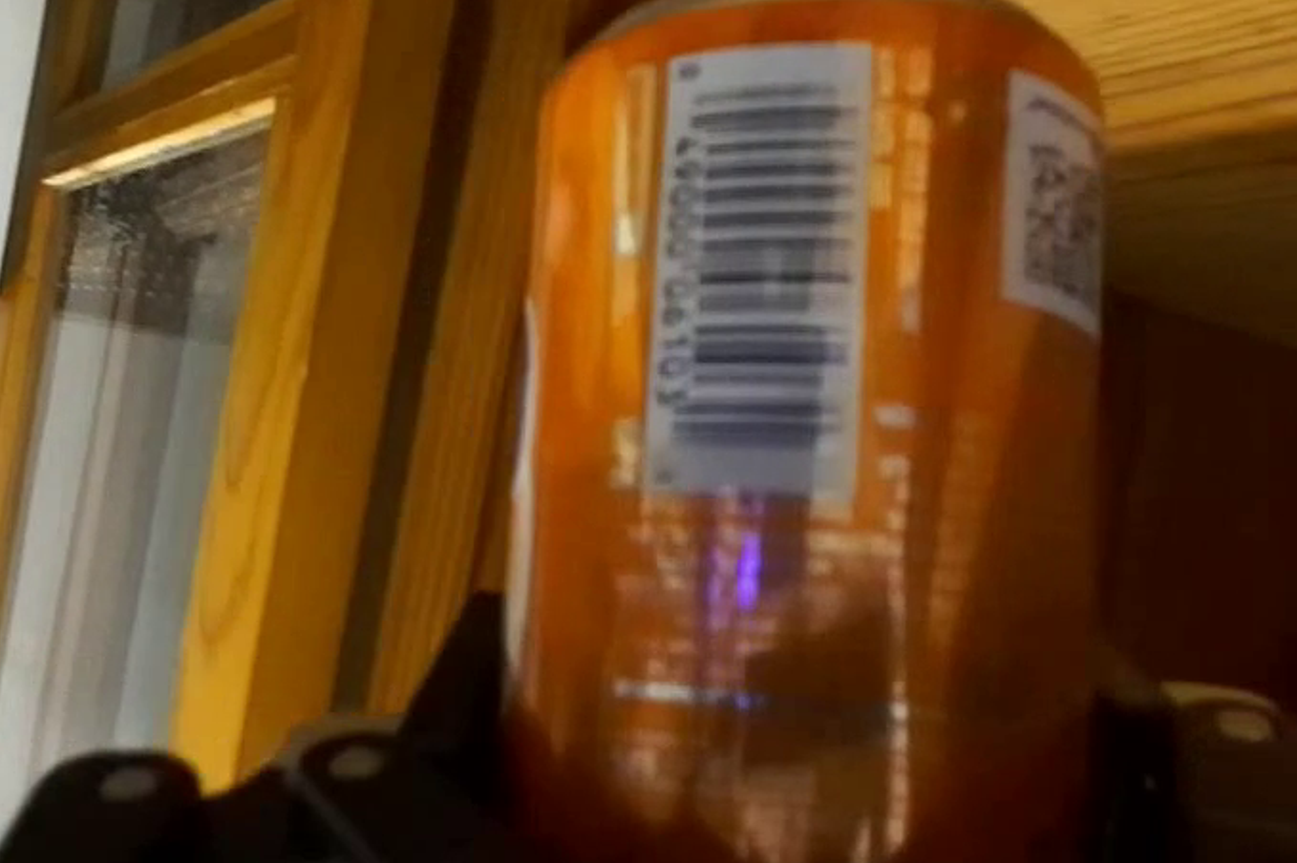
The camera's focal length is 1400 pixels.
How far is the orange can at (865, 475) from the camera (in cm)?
12.7
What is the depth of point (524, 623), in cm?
13.3
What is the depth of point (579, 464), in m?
0.13
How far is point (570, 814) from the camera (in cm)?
12.5
